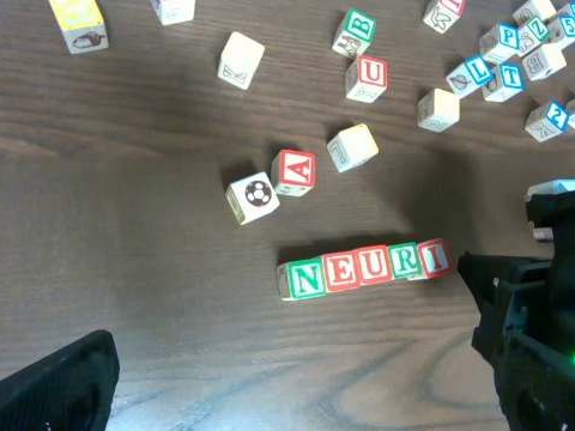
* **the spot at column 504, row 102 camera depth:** 45.0 cm
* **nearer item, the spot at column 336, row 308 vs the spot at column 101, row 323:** the spot at column 101, row 323
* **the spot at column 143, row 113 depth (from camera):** 32.3 cm
